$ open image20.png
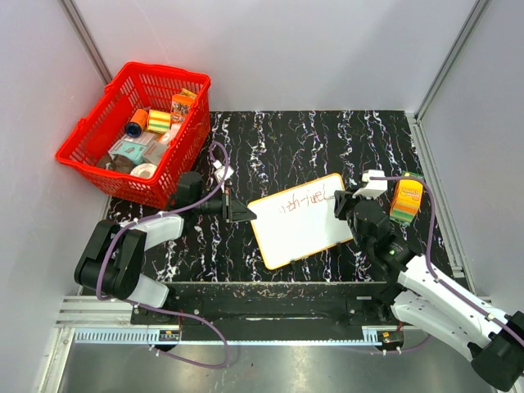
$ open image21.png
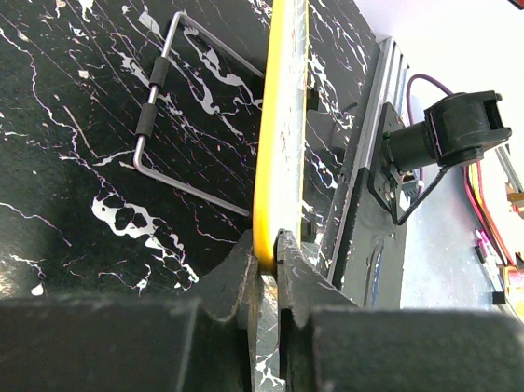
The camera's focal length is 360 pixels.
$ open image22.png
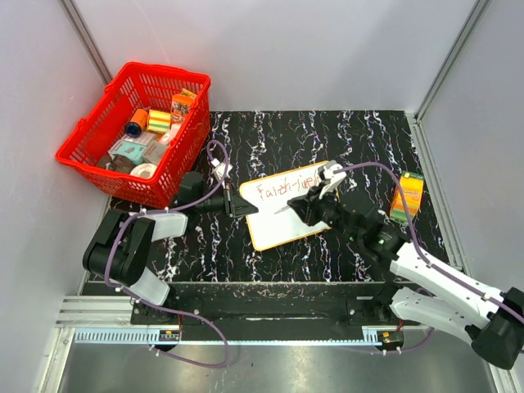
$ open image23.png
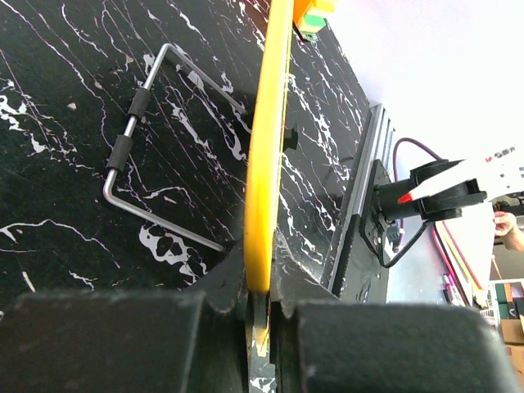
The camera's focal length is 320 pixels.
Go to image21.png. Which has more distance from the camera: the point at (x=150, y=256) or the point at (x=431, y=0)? The point at (x=431, y=0).
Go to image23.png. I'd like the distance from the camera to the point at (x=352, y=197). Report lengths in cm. 50.4 cm.
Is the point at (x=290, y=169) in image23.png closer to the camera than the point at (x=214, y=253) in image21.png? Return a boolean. False
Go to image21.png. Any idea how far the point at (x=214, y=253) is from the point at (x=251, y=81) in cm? 18.0 cm.
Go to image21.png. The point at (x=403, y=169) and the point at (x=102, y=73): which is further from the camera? The point at (x=403, y=169).
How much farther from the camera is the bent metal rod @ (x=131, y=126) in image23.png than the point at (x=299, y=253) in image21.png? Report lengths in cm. 11.1 cm.
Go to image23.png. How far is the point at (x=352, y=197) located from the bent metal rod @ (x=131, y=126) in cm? 36.5 cm.
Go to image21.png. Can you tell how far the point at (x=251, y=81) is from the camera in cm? 35.9 cm.
